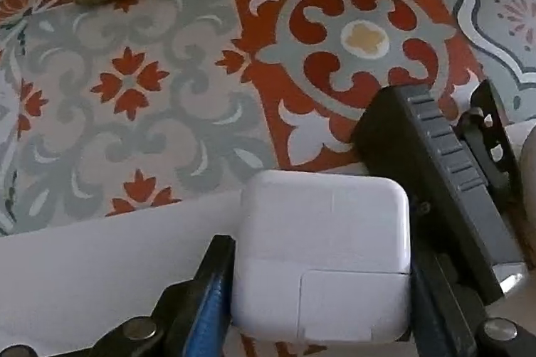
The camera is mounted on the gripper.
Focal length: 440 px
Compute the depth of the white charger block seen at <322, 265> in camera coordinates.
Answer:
The depth is 3.9 inches.
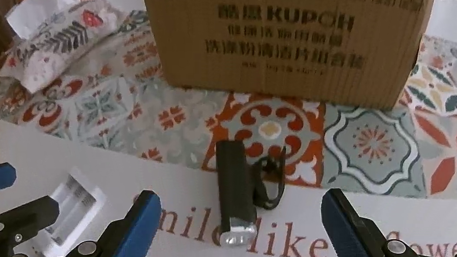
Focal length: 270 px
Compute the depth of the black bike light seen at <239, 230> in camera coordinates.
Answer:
The depth is 5.7 inches.
